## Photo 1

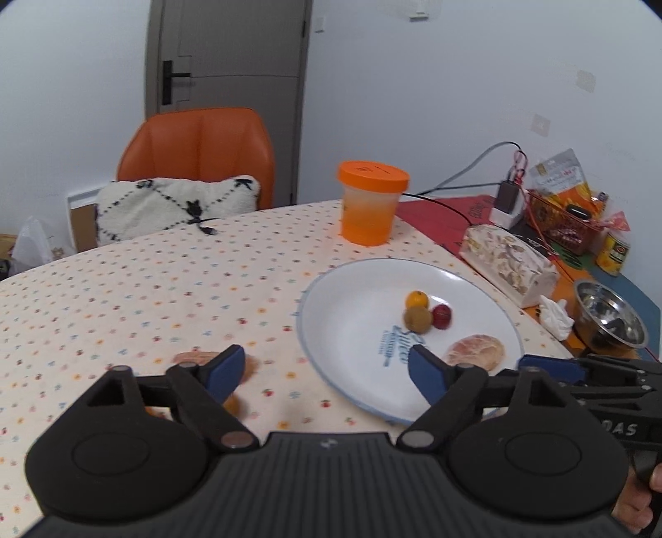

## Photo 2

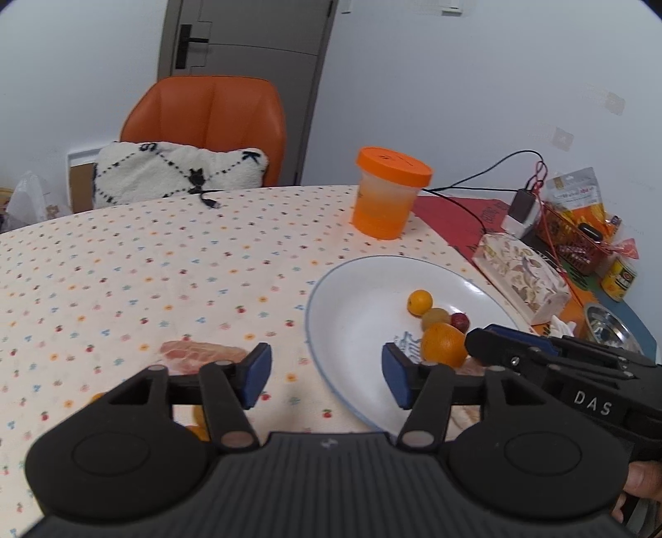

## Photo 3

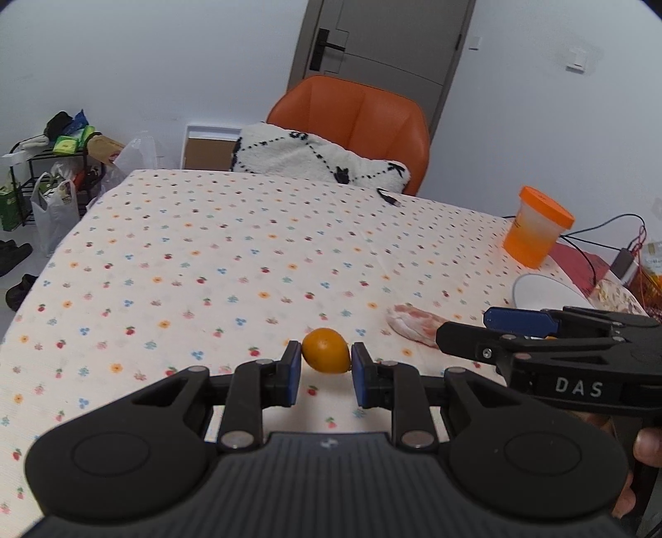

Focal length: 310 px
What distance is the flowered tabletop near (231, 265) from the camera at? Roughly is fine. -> Estimated at 258mm.
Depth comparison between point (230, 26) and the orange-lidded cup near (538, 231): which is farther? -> It's point (230, 26).
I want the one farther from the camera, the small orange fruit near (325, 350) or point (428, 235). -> point (428, 235)
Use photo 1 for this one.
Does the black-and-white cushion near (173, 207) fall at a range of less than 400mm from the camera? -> No.
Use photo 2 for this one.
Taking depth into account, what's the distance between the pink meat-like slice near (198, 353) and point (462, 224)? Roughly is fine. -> 491mm or so.
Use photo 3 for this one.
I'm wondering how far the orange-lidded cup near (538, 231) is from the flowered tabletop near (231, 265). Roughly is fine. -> About 421mm apart.
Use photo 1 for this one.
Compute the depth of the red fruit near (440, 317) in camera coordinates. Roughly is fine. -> I'd say 292mm.
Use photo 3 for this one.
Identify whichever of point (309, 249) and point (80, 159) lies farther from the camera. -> That would be point (80, 159).
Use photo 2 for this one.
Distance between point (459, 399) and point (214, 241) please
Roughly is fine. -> Around 314mm, point to point.
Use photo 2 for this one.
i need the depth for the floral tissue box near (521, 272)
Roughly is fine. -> About 340mm from the camera.
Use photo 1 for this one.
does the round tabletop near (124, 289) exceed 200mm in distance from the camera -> Yes.
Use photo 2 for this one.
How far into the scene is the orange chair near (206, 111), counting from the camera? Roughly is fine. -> Around 735mm.
